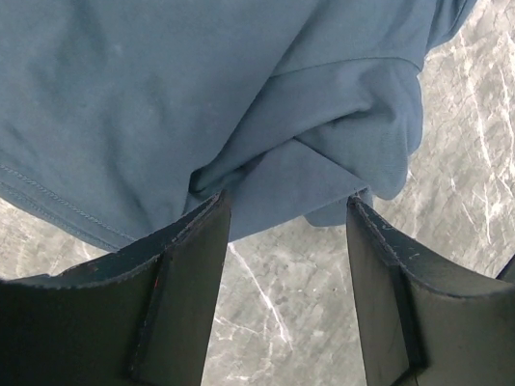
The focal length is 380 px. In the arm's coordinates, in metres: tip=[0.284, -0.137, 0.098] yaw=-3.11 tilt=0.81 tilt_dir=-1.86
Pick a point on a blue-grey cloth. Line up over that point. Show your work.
Blue-grey cloth: at (180, 63)
Going straight down, the gripper lands at: (254, 175)
Offset right in the picture ≈ -0.039 m
Offset up in the picture ≈ 0.063 m
Picture right, in the arm's axes = (cos(yaw), sin(yaw)) = (cos(-3.11), sin(-3.11)) = (-1.000, -0.032)
Picture up, in the arm's axes = (-sin(yaw), cos(yaw)) = (0.032, -1.000)
Move = offset right × picture right + offset up × picture up = -0.039 × (-1.000, -0.032) + 0.063 × (0.032, -1.000) = (0.041, -0.062) m
Target = tip + move = (0.284, -0.137) + (0.041, -0.062) = (0.325, -0.199) m
Length of the move = √(0.041² + (-0.062)²) = 0.074 m
Already lined up (within 0.02 m)? 0.074 ≥ 0.02, so no
